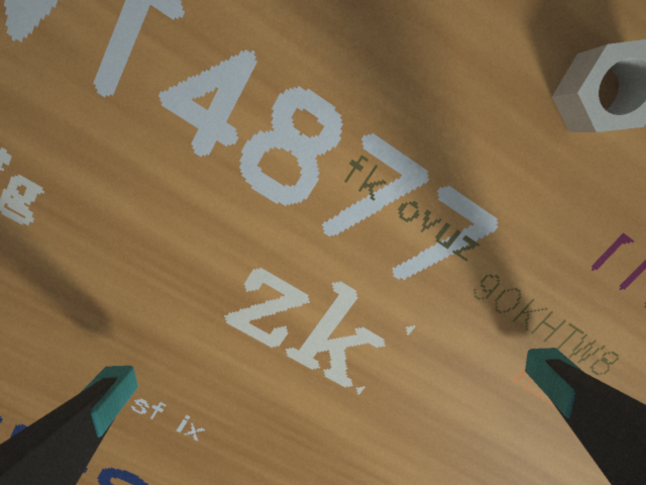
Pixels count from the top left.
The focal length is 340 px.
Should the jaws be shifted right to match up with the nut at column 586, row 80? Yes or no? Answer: yes
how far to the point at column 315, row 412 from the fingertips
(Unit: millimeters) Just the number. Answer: 22
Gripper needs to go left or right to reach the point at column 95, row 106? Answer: left
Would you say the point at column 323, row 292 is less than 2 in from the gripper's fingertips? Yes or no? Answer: yes
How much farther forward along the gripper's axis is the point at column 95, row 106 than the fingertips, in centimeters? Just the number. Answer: 0.5
